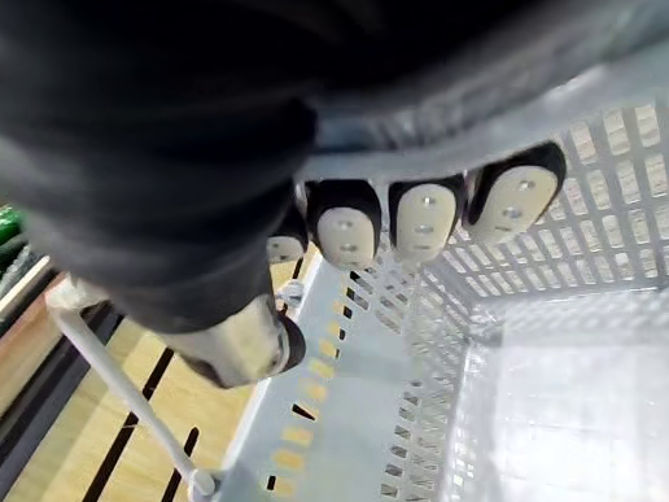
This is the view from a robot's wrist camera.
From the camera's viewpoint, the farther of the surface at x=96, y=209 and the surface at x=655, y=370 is the surface at x=655, y=370.
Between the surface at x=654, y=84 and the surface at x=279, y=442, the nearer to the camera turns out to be the surface at x=654, y=84.
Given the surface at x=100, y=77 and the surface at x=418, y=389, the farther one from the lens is the surface at x=418, y=389.
